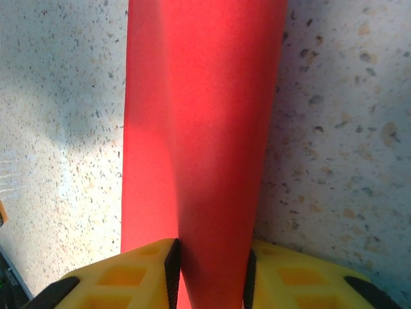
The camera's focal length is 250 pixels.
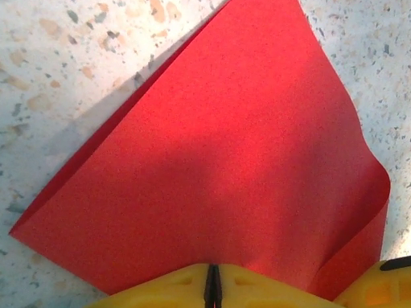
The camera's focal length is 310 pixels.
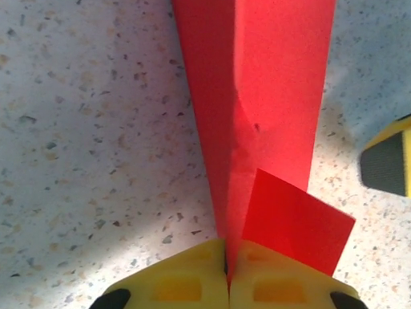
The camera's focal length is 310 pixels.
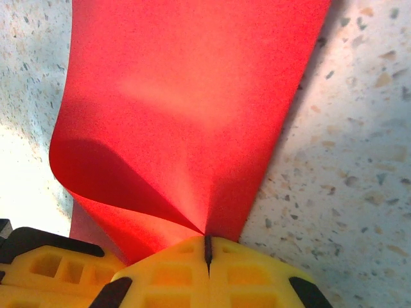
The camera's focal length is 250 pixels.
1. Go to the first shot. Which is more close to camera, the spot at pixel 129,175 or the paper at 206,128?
paper at 206,128
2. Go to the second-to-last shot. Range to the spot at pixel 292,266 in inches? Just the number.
2.8
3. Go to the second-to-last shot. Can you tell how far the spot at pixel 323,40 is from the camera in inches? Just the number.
6.0
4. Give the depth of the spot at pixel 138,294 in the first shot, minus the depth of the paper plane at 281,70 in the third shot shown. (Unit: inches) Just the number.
-3.4
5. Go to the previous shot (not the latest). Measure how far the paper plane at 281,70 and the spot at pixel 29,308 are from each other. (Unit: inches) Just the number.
5.3
